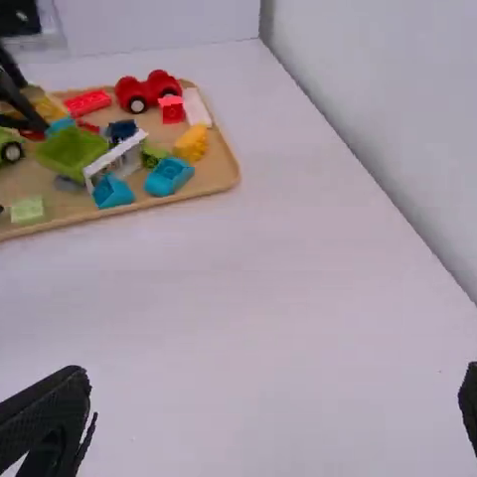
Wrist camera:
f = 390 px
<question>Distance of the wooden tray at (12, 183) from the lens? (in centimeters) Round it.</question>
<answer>47 cm from the camera.</answer>
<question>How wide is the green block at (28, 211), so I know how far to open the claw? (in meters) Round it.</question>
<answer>The green block at (28, 211): about 0.03 m.</answer>
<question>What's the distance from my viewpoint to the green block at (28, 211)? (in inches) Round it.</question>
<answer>17 in from the camera.</answer>
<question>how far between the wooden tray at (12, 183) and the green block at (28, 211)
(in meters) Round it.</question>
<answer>It's about 0.08 m.</answer>
